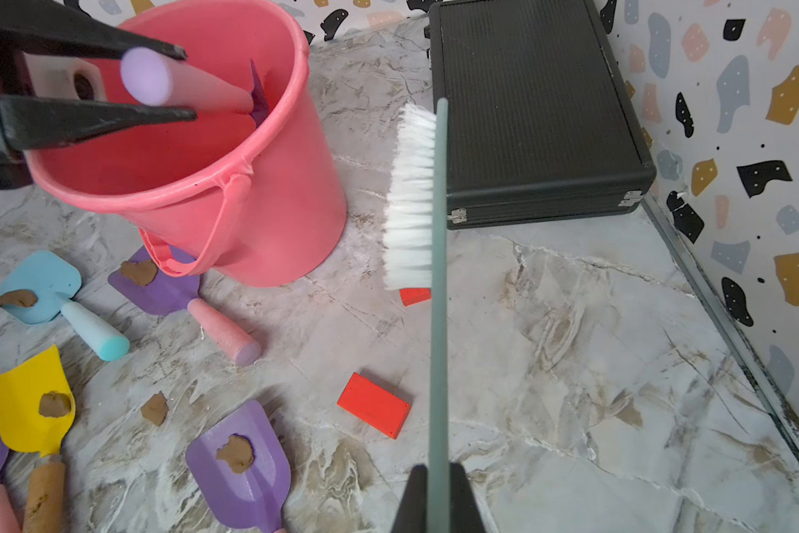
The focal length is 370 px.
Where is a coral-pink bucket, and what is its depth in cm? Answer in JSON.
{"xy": [275, 223], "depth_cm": 30.6}
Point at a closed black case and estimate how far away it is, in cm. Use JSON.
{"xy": [533, 92], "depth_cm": 39.1}
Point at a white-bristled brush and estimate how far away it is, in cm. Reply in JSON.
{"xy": [412, 195], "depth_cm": 12.1}
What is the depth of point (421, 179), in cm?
12.3
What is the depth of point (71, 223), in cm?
46.4
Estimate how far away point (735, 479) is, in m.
0.28
